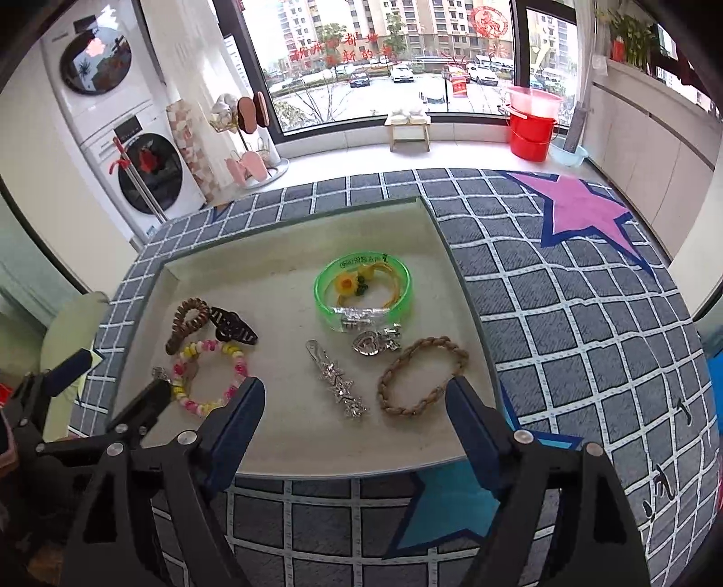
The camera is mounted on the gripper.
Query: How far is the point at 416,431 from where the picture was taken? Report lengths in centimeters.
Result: approx. 15.1 centimeters
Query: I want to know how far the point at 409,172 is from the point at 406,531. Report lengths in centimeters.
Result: approx. 36.3 centimeters
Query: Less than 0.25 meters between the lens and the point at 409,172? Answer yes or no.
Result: no
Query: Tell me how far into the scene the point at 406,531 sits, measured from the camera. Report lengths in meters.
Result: approx. 0.118 meters
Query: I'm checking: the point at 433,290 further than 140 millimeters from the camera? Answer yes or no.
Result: yes
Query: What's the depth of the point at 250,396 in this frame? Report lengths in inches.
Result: approx. 3.8 inches
